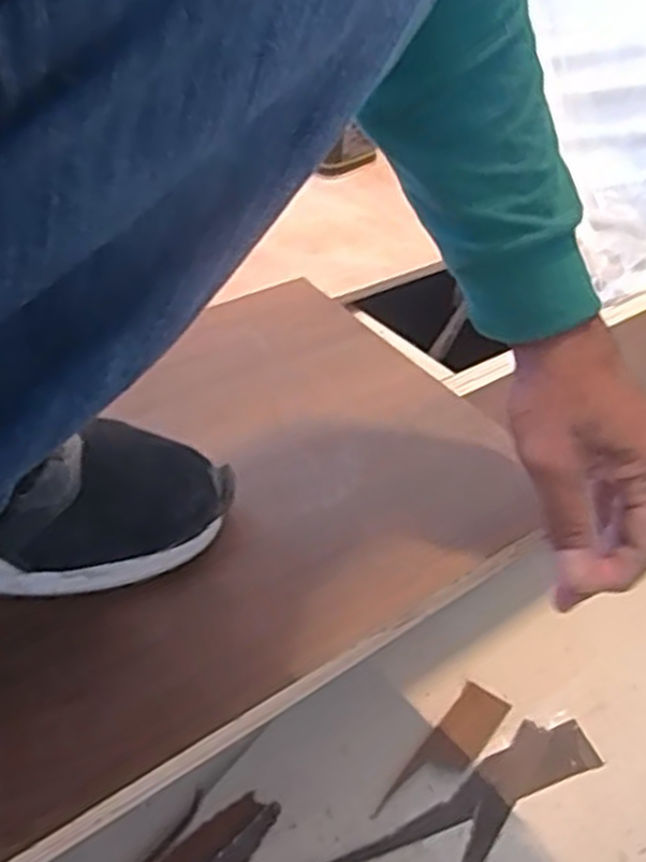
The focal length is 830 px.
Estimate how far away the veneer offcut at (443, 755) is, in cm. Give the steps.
Edges: (476, 683), (375, 815)
Real size ≈ 15.2 cm
Size in the image = sqrt((476 - 375)^2 + (815 - 683)^2) = 166 px
Depth = focal length * real size / size in the image = 830 * 15.2 / 166 = 76.0 cm
